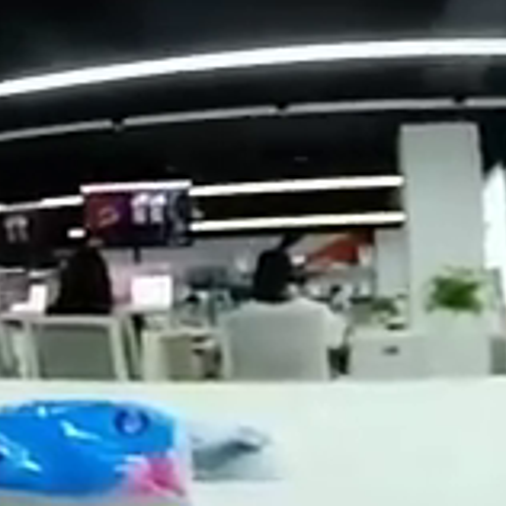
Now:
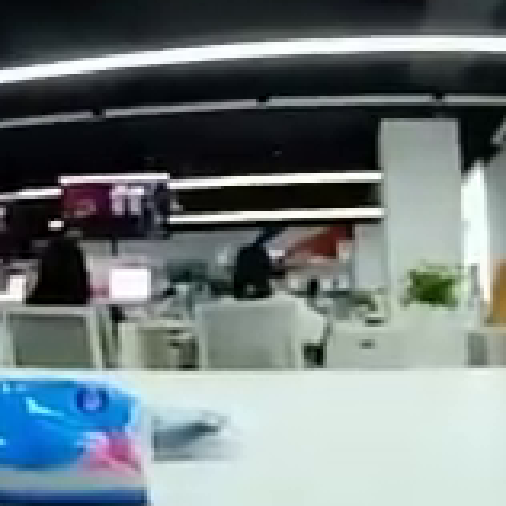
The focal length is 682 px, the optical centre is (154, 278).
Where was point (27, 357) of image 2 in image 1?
[50, 368]
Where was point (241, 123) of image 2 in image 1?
[260, 129]
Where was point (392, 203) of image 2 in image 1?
[413, 207]
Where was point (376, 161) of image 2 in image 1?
[396, 166]
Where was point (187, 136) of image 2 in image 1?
[206, 143]
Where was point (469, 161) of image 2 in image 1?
[489, 164]
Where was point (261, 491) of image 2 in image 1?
out of view
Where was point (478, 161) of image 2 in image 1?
[499, 164]
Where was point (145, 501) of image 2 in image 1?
out of view
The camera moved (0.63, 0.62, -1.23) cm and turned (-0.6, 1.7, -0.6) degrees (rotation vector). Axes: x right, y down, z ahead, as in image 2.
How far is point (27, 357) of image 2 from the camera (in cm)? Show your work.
Match in image 1: (50, 368)
Lens distortion: small
With the camera's turn undone = (50, 368) rotated by (0.6, -1.7, 0.6) degrees = (28, 360)
Parallax in y = 360 - 357 = 3 px, too small to triangulate
Estimated depth: about 304.9 cm
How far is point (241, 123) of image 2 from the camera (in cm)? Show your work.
Match in image 1: (260, 129)
Lens distortion: small
With the camera's turn undone = (260, 129) rotated by (0.6, -1.7, 0.6) degrees = (241, 123)
Parallax in x = 241 - 241 = 0 px, too small to triangulate
Estimated depth: about 510.2 cm
